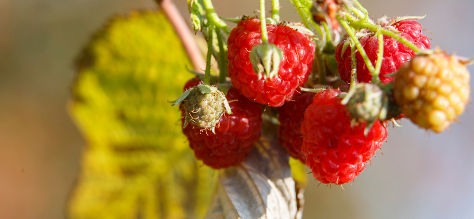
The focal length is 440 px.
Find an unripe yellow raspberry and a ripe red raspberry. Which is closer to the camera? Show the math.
Unripe yellow raspberry: at (432, 90), depth ≈ 8.4 cm
Ripe red raspberry: at (390, 52), depth ≈ 10.6 cm
Comparison: 8.4 < 10.6
Closer to the camera: unripe yellow raspberry
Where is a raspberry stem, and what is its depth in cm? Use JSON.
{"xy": [379, 28], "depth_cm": 10.0}
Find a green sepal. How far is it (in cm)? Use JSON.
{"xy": [266, 60], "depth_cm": 9.6}
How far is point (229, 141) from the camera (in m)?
0.13
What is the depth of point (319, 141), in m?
0.10
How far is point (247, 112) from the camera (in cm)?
12.6
